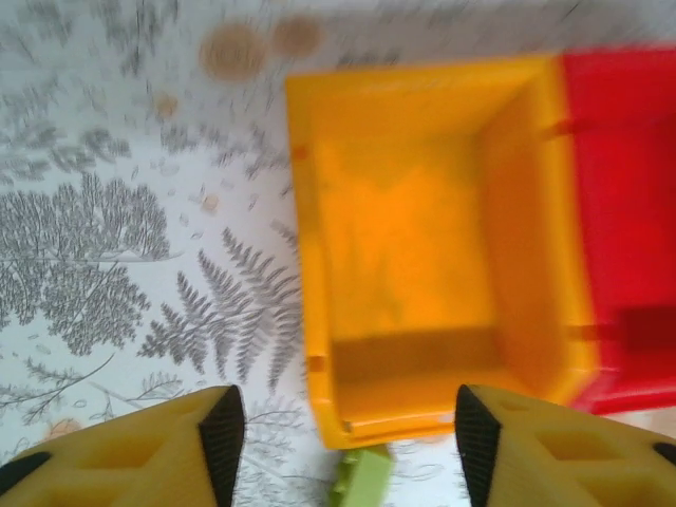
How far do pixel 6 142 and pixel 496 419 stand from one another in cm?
30.5

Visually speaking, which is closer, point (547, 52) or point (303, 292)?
point (303, 292)

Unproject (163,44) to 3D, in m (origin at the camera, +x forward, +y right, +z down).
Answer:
(0.254, -0.111, -0.130)

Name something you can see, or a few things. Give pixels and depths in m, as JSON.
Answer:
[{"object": "lime green brick", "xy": [364, 481], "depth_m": 0.221}]

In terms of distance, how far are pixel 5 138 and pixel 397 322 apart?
0.262 metres

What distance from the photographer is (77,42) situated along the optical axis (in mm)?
252

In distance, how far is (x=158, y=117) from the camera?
25.1cm

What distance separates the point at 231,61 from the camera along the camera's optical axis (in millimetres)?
255

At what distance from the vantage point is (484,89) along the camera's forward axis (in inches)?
7.56

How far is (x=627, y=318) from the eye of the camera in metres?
0.252

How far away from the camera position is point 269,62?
25.5 centimetres

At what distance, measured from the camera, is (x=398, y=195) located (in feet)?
0.823

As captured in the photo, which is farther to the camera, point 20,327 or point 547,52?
point 547,52

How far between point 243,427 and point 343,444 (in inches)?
5.01

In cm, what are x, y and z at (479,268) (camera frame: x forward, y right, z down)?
(25.0, 8.4, 0.9)

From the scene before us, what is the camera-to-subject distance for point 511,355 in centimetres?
23.2

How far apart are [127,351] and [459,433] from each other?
0.710ft
